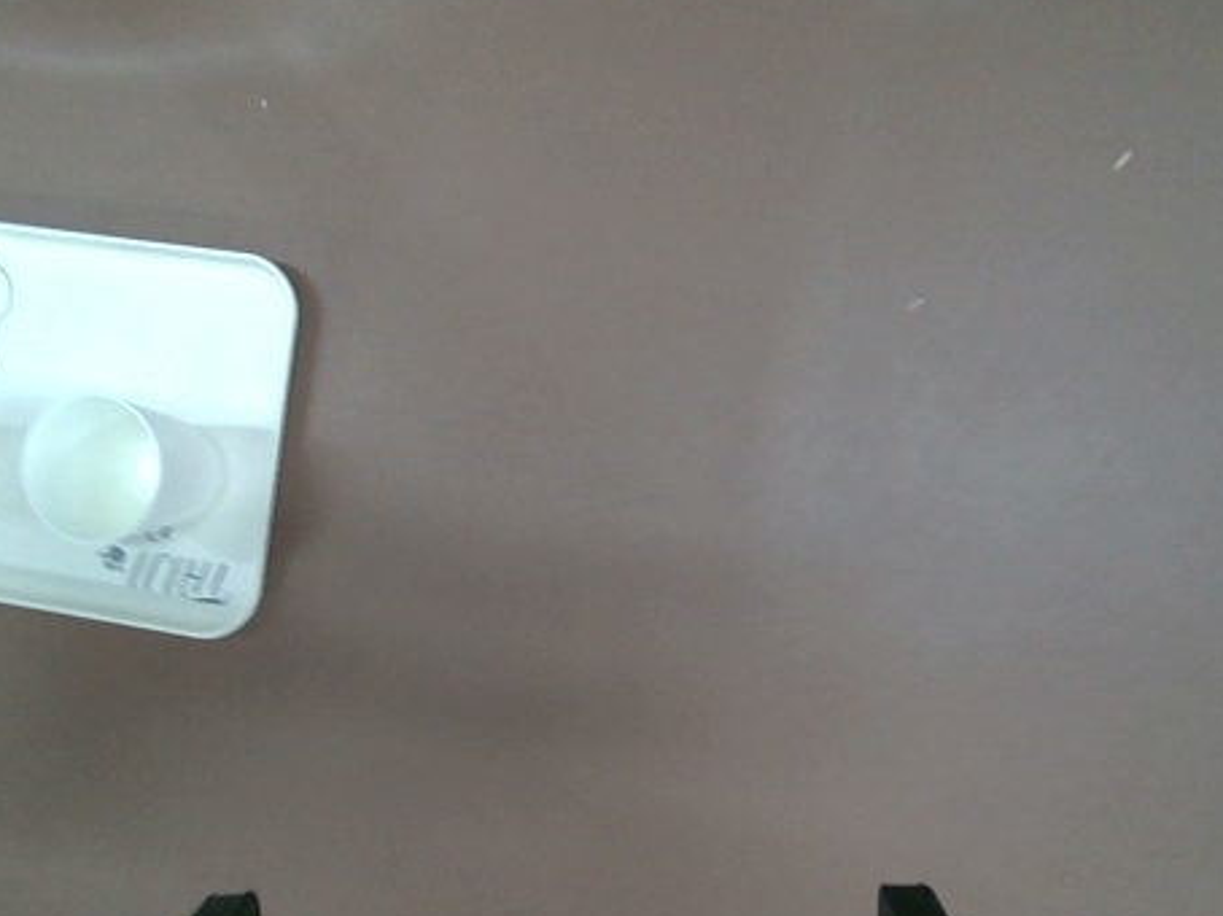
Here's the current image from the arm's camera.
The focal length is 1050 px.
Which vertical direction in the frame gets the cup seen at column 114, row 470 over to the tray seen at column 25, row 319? up
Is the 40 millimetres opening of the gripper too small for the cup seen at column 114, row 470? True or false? true
